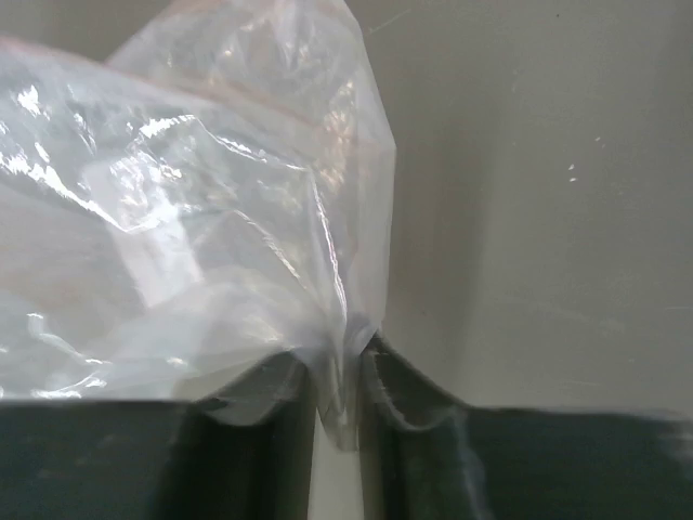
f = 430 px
Input: How far away does point column 677, row 262 sit from the point where this was shot, in centimetres? Tell me briefly.
Output: Relative to the camera, point column 677, row 262 sits at a depth of 16.7 centimetres.
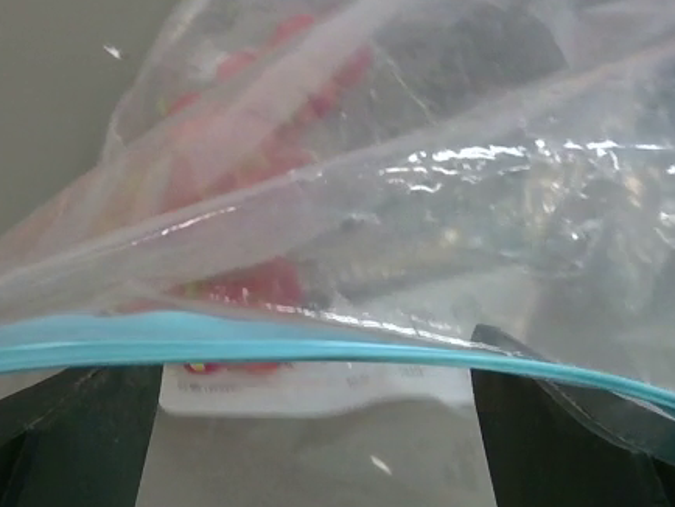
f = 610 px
Input: How far away does point column 146, row 0 sit from the point where this was shot, in centimetres? Tell me briefly.
Output: Relative to the camera, point column 146, row 0 sits at a depth of 24.3 centimetres.
